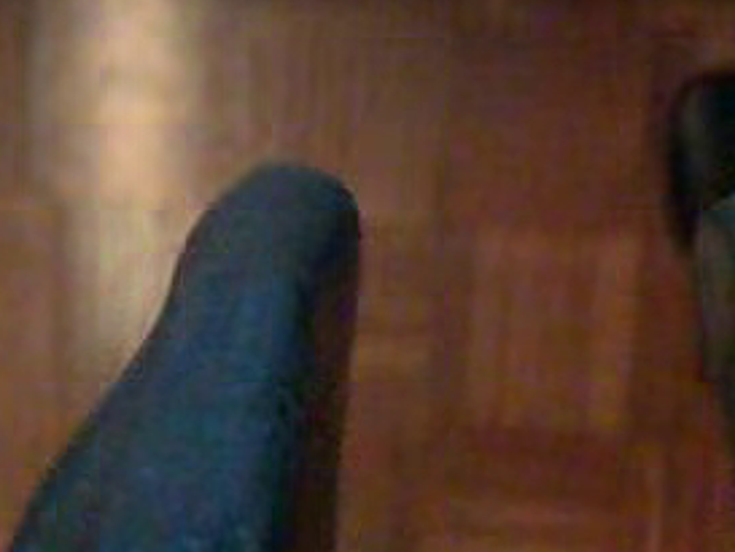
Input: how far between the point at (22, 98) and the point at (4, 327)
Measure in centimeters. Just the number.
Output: 15.4
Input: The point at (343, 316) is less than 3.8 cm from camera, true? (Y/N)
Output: N.
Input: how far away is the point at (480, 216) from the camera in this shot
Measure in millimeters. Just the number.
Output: 667
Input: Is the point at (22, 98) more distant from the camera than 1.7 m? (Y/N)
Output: N.
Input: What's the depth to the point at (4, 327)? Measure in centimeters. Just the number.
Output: 75.0
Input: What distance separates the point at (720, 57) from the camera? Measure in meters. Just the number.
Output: 0.615
